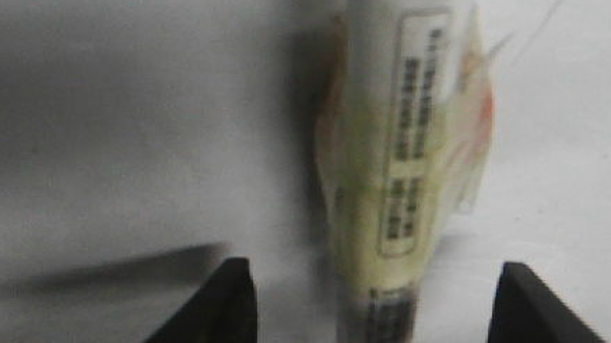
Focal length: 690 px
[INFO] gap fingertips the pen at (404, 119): 1.6 inches.
